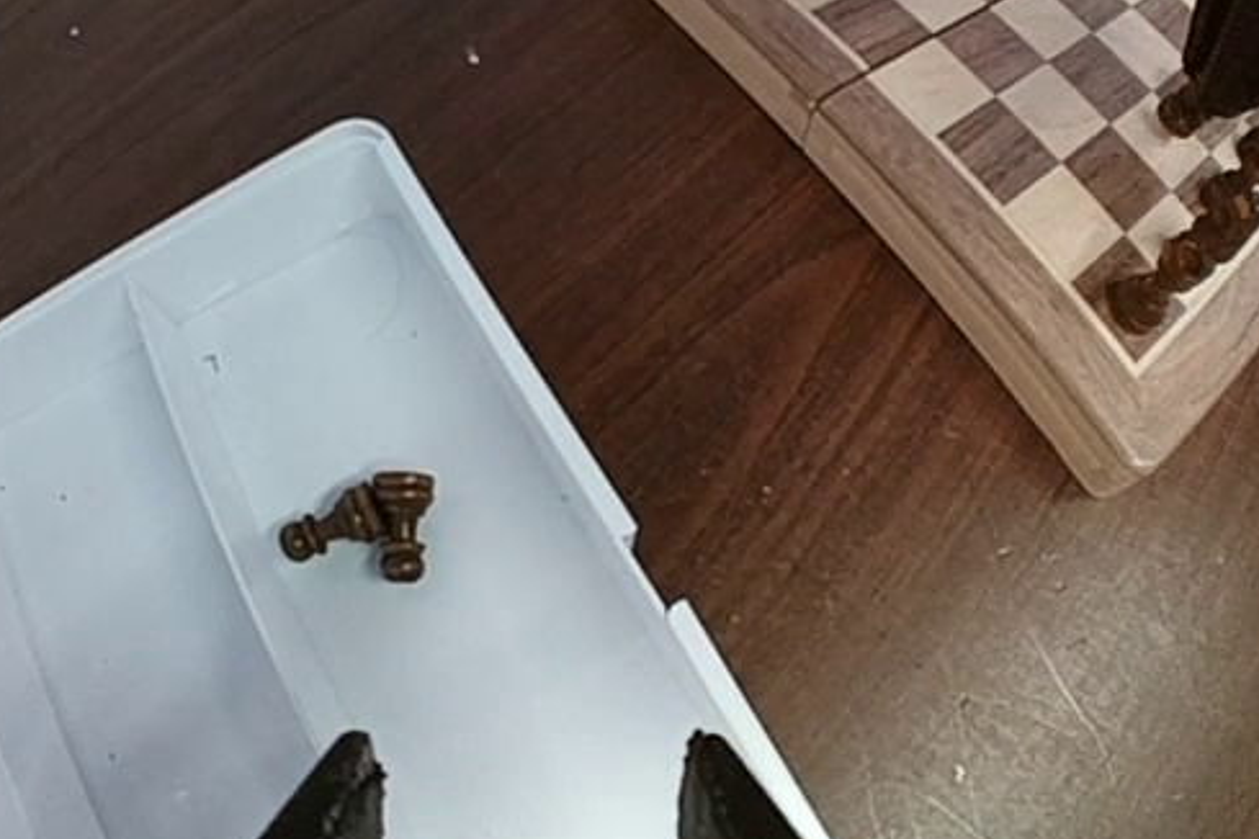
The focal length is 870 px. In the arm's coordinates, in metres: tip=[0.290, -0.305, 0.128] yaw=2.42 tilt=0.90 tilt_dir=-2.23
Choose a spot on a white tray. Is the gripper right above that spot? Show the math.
White tray: at (32, 667)
Going straight down, the gripper lands at: (567, 757)
Error right in the picture ~ -0.152 m
Error up in the picture ~ 0.012 m
Picture right, in the arm's axes = (cos(yaw), sin(yaw)) = (cos(2.42), sin(2.42)) = (-0.751, 0.661)
Picture up, in the arm's axes = (-sin(yaw), cos(yaw)) = (-0.661, -0.751)
Move = error right * picture right + error up * picture up = -0.152 * (-0.751, 0.661) + 0.012 * (-0.661, -0.751) = (0.106, -0.109) m
Target = tip + move = (0.290, -0.305) + (0.106, -0.109) = (0.396, -0.414) m
Length of the move = sqrt(0.106**2 + (-0.109)**2) = 0.152 m
Lined up (within 0.02 m)? 0.152 >= 0.02, so no
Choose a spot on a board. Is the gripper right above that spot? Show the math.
Board: at (971, 81)
Going straight down, the gripper lands at: (567, 757)
Error right in the picture ~ 0.133 m
Error up in the picture ~ 0.185 m
Picture right, in the arm's axes = (cos(yaw), sin(yaw)) = (cos(2.42), sin(2.42)) = (-0.751, 0.661)
Picture up, in the arm's axes = (-sin(yaw), cos(yaw)) = (-0.661, -0.751)
Move = error right * picture right + error up * picture up = 0.133 * (-0.751, 0.661) + 0.185 * (-0.661, -0.751) = (-0.222, -0.051) m
Target = tip + move = (0.290, -0.305) + (-0.222, -0.051) = (0.068, -0.356) m
Length of the move = sqrt((-0.222)**2 + (-0.051)**2) = 0.228 m
Lined up (within 0.02 m)? 0.228 >= 0.02, so no
